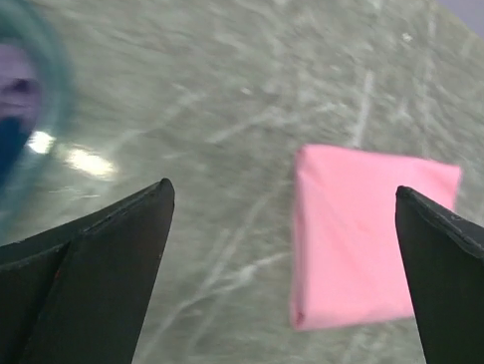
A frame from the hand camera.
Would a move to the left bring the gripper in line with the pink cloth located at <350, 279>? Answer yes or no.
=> No.
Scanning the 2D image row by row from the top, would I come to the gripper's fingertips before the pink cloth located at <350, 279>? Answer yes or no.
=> Yes.
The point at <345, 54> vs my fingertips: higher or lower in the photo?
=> Higher.
